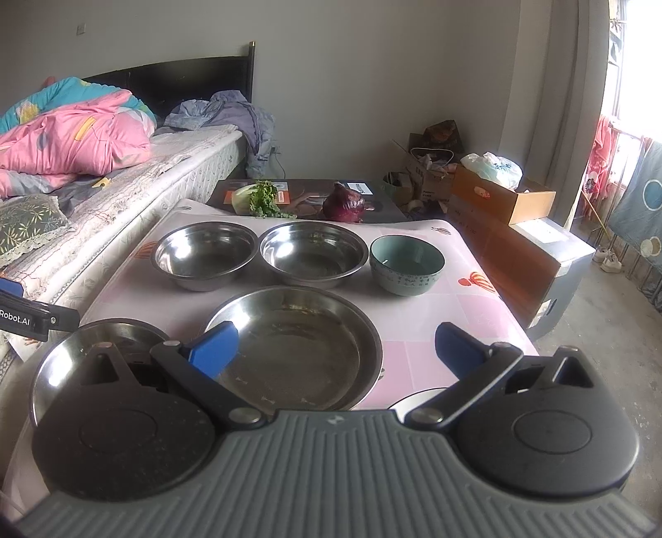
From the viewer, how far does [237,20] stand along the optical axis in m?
1.441

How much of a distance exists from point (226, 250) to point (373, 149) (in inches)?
64.82

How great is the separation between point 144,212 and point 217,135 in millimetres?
659

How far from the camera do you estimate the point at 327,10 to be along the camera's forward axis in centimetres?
144.0

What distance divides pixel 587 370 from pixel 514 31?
1.682m

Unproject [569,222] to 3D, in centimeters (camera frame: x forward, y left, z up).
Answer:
(118.3, -114.2, 14.6)

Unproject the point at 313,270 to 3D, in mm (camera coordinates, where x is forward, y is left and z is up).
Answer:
(477, 33, -28)

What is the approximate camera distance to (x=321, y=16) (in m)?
1.460

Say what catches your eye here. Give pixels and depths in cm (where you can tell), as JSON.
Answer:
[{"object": "purple cabbage", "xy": [344, 203], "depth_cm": 71.4}, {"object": "white plate", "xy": [418, 399]}, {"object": "green cabbage", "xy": [259, 198], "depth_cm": 69.9}, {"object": "teal ceramic bowl", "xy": [408, 258], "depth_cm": 48.9}, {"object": "pink patterned cloth", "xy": [435, 314], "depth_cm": 41.9}]

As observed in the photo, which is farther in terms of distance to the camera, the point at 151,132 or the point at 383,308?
the point at 151,132

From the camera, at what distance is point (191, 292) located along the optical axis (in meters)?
0.408

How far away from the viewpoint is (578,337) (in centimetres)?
102.6

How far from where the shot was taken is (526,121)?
4.091 ft

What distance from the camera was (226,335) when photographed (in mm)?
111

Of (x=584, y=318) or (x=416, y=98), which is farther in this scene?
(x=416, y=98)

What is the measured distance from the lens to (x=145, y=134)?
0.864 metres

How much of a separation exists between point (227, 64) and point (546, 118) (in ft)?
5.998

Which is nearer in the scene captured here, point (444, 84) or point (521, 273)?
point (521, 273)
